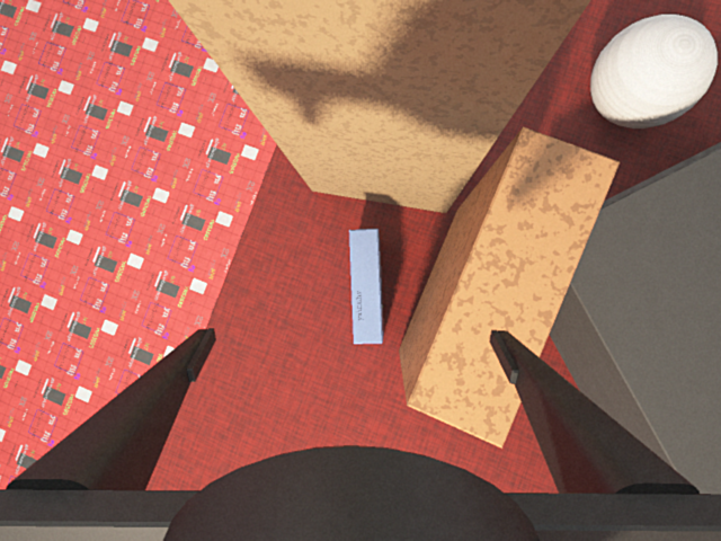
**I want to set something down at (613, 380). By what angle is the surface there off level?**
90°

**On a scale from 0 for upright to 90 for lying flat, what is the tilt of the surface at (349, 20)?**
0°

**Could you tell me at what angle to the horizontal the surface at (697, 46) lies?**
14°

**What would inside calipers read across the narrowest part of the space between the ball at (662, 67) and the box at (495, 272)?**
9.4 cm

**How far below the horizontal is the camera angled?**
85°

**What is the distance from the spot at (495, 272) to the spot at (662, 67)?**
19.6 cm

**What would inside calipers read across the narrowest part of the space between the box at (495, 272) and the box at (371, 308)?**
1.4 cm

